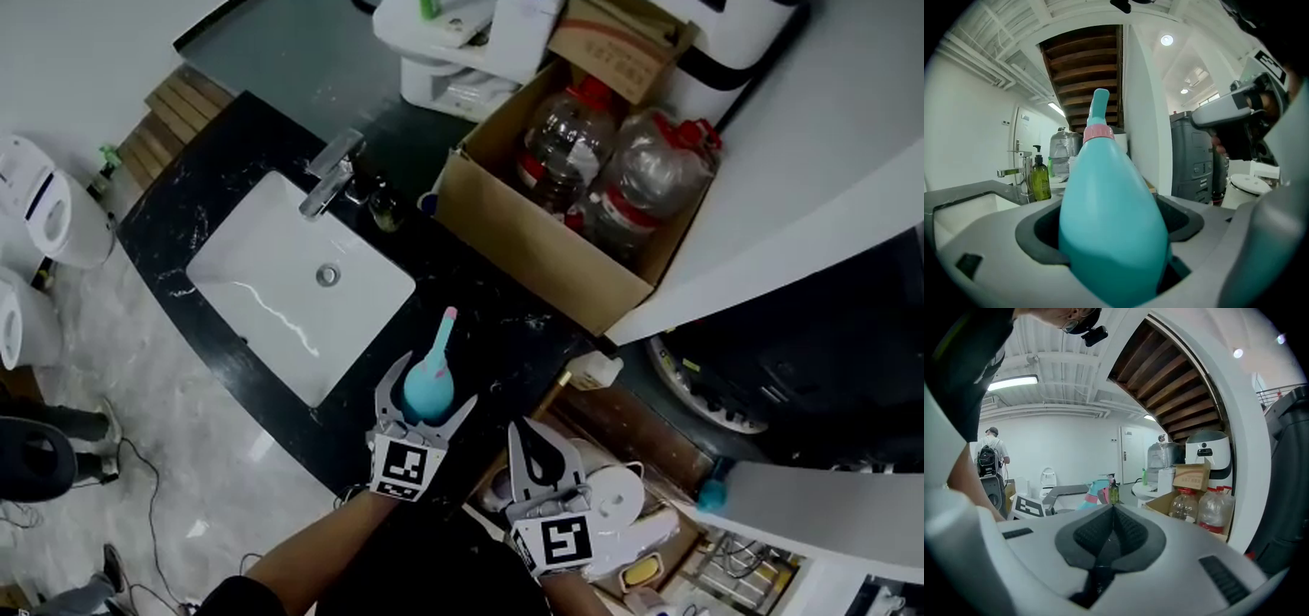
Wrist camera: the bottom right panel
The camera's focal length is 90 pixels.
farther item, the point at (x=1145, y=414) vs the bottle @ (x=1095, y=491) ... point at (x=1145, y=414)
lens-to-point at (x=1179, y=445) distance (m) ... 1.43
the point at (x=1125, y=420) distance from lens (m) ... 3.19
